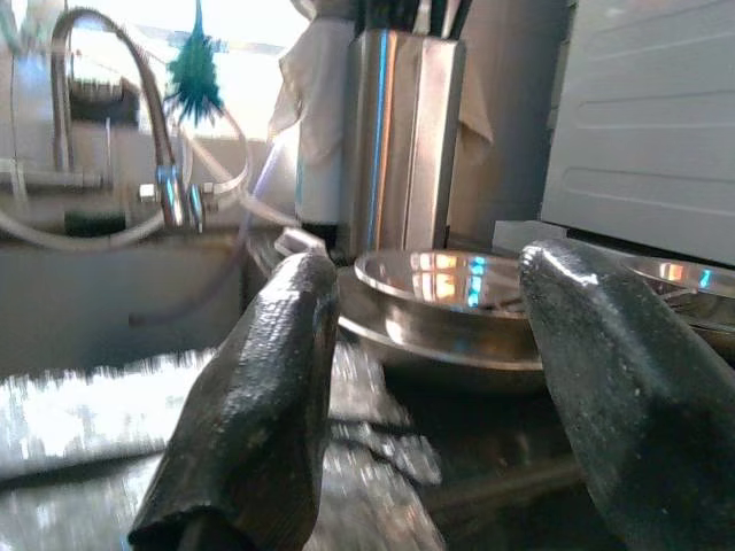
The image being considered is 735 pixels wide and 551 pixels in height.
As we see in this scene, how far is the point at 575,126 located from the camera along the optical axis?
59.3cm

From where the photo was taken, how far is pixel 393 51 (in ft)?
1.436

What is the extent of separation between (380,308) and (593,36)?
508 millimetres

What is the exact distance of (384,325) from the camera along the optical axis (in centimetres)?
26.6

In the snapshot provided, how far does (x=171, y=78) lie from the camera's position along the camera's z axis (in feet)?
1.451

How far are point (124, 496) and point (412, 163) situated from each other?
389mm

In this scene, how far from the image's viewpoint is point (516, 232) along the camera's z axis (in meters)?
0.689

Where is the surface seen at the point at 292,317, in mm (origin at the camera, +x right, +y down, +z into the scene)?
(-11, 7, 68)

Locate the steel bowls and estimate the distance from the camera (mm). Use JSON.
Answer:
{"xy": [443, 277], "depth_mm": 322}

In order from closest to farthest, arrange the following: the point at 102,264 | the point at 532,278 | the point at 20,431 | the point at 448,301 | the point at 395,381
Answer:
the point at 532,278 < the point at 20,431 < the point at 395,381 < the point at 448,301 < the point at 102,264

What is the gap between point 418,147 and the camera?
459 mm

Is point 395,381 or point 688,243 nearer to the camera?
point 395,381

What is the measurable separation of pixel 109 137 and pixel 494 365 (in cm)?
55.0

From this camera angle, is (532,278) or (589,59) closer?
(532,278)

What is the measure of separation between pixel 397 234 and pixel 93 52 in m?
0.392

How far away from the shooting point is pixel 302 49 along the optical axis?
0.517 meters

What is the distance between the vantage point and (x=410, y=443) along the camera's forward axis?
0.178 m

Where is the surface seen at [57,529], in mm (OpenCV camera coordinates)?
(-81, 69, 122)
